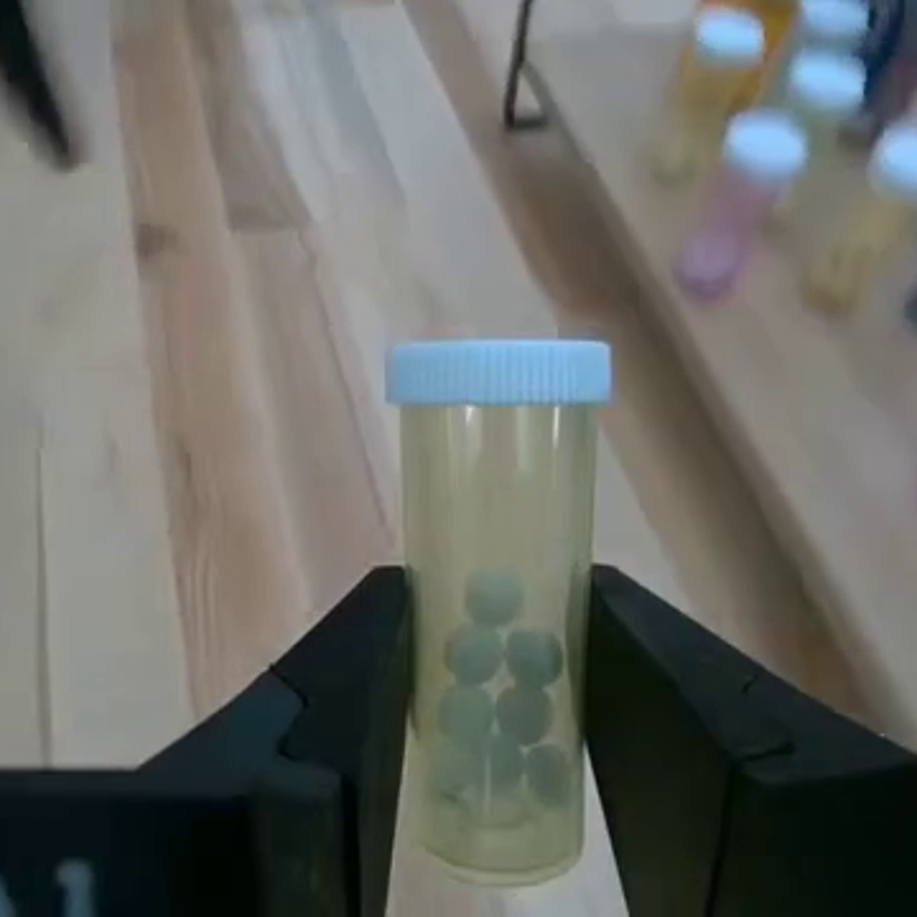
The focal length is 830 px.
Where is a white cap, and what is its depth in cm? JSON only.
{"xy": [436, 370], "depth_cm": 9.7}
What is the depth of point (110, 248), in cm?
38.0
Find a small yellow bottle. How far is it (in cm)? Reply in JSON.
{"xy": [913, 174], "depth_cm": 27.0}
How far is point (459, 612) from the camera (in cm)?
9.8
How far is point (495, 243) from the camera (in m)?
0.40
